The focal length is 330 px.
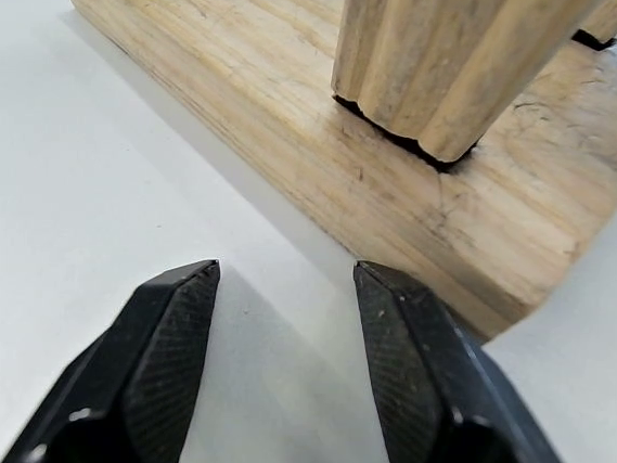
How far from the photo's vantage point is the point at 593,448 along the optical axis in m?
0.080

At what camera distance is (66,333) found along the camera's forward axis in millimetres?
89

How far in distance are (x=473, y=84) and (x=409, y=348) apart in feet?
0.166

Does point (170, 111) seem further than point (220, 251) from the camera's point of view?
Yes

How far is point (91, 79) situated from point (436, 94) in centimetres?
15.9

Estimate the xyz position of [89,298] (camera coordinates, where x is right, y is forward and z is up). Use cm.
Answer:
(-6.6, 9.5, -2.0)

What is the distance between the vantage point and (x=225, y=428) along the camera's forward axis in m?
0.077

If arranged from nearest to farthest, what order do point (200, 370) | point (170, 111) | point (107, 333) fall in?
point (107, 333) → point (200, 370) → point (170, 111)

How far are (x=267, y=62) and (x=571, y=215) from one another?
0.095 meters

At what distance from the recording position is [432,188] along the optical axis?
7.9 centimetres

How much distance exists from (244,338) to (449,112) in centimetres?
7.5

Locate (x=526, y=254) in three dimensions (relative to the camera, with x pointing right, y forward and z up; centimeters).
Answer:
(4.5, 7.0, -0.5)

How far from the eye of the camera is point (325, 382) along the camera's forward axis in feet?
0.280

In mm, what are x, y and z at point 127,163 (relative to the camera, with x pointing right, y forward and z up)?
(-70, 126, 26)

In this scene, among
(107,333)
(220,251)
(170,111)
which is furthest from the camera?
(170,111)

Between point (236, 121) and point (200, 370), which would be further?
point (236, 121)

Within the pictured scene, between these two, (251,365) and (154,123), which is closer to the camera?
(251,365)

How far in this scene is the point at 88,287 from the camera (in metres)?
0.096

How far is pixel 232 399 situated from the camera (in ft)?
0.266

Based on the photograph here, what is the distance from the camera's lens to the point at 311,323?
3.73 inches

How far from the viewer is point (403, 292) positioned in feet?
0.227

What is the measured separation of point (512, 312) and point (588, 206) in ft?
0.108

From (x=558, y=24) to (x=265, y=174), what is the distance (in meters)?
0.088
